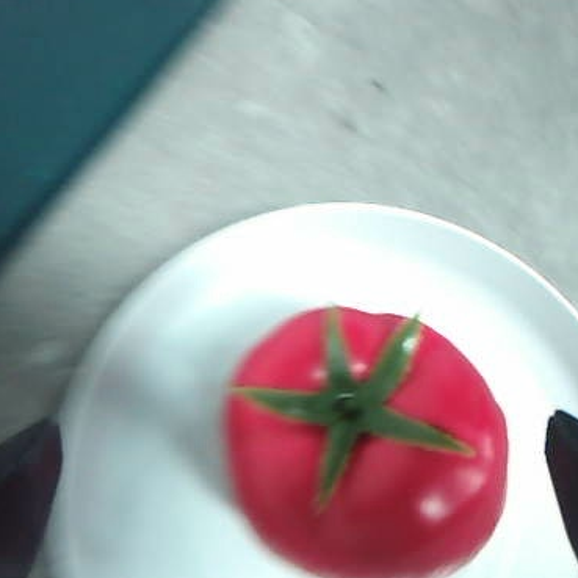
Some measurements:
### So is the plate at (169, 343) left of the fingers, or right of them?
Hmm, left.

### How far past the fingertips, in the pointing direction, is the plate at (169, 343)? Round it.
12 cm more.

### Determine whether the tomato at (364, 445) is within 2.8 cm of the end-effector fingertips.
no

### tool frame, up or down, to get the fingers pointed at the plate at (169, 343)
You'd move down.

